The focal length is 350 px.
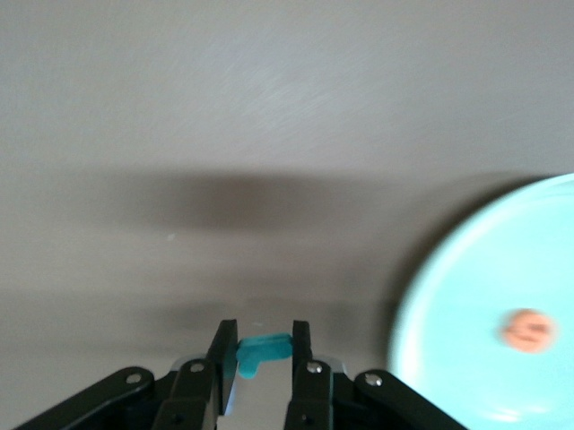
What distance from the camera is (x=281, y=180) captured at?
0.604 ft

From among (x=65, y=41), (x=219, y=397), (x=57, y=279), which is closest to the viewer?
(x=219, y=397)

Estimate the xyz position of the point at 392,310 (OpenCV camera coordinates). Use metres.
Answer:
(0.060, 0.055, 0.202)

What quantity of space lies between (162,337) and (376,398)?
13.9 cm

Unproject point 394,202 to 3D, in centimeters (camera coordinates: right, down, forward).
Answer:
(5.7, -0.8, 18.9)

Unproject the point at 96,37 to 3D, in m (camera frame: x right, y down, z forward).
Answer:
(-0.093, -0.086, 0.165)

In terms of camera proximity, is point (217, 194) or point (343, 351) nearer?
point (217, 194)

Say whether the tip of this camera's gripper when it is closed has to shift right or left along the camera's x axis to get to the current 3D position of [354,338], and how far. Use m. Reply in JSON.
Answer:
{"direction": "right", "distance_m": 0.049}

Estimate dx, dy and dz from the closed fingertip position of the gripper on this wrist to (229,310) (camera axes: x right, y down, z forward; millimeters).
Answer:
(-23, -6, 33)

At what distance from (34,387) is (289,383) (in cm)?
14.8

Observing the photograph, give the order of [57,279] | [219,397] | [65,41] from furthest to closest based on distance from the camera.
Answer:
[57,279] → [65,41] → [219,397]

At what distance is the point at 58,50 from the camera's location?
0.17m

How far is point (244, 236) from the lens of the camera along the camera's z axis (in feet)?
0.62

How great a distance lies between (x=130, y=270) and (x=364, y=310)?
13.3 centimetres

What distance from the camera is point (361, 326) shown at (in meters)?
0.20

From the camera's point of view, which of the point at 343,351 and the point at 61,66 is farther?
the point at 343,351

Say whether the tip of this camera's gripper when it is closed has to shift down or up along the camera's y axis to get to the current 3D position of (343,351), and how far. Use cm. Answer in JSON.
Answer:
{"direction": "down", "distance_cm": 2.1}

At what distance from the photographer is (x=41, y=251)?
18.4cm

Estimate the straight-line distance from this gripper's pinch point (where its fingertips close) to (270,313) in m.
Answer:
0.04

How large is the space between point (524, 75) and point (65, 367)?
300 millimetres

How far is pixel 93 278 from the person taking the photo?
188mm

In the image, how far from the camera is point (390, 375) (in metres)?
0.11

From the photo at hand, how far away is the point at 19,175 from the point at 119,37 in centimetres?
8.7

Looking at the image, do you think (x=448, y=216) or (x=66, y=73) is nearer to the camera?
(x=66, y=73)

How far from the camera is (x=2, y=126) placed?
17.1 cm

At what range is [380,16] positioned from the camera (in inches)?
6.73

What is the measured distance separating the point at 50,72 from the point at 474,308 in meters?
0.26
